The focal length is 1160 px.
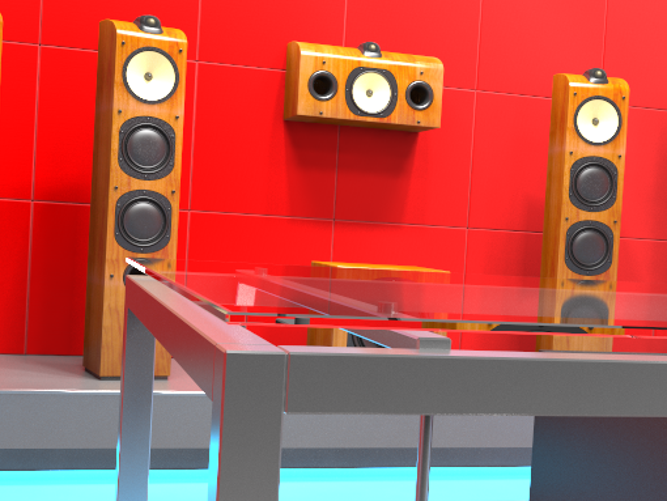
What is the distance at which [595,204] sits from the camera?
374cm

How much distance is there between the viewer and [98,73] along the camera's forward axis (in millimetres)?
3518

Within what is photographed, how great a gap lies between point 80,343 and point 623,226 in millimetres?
2025

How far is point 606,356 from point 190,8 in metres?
3.59

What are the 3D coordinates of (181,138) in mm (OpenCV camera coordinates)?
(-438, -325, 3418)

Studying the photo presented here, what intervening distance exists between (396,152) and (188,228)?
778 mm

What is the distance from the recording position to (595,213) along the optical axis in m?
3.75

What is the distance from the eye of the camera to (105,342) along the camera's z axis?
335 cm

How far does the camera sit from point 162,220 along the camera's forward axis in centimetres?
340

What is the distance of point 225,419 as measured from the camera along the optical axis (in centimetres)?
46

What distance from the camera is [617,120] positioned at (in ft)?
12.3

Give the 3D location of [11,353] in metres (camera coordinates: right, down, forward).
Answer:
(-1.04, 0.34, 3.84)

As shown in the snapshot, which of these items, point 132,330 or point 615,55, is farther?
point 615,55

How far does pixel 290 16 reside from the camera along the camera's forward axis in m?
4.02

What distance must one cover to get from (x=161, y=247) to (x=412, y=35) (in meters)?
1.30

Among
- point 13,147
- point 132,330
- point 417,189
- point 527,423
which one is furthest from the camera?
point 417,189

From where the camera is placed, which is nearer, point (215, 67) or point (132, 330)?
point (132, 330)

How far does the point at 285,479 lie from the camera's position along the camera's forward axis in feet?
10.9

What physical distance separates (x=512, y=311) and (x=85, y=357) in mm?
3101

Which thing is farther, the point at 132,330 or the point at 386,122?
the point at 386,122

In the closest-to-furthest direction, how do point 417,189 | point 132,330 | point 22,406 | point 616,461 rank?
1. point 616,461
2. point 132,330
3. point 22,406
4. point 417,189

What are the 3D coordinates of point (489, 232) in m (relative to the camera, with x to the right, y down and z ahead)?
(0.57, -0.07, 4.22)

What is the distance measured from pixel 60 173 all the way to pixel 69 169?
3 cm
